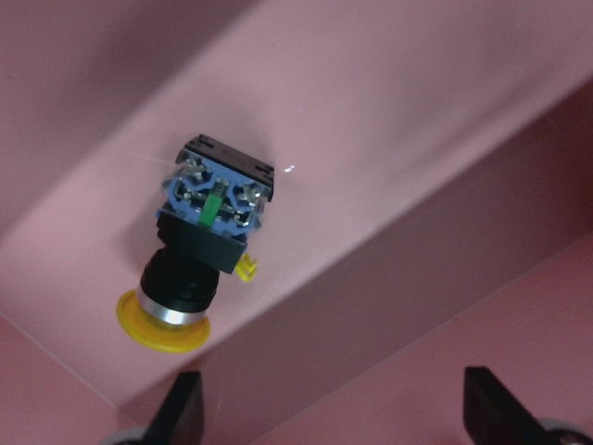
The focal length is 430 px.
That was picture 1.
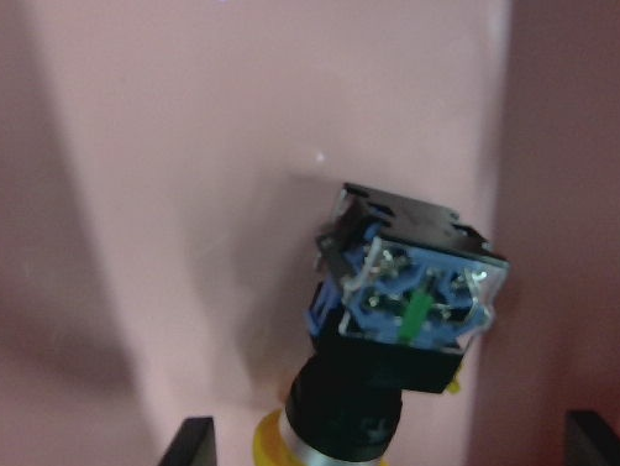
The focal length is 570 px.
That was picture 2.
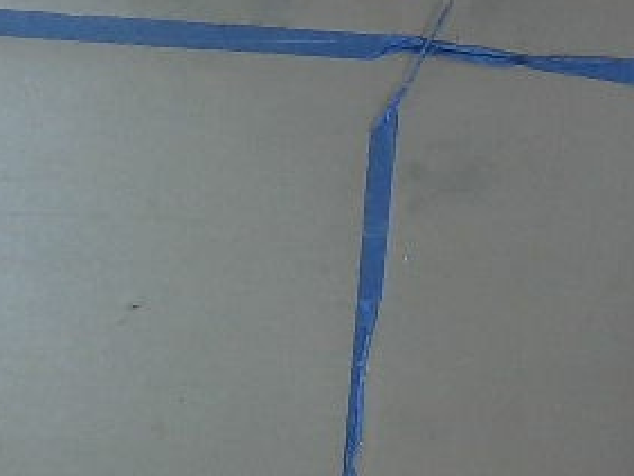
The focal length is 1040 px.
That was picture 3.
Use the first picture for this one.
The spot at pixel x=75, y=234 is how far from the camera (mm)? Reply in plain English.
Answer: Approximately 183 mm.
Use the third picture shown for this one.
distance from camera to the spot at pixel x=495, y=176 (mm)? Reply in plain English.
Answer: Roughly 402 mm.
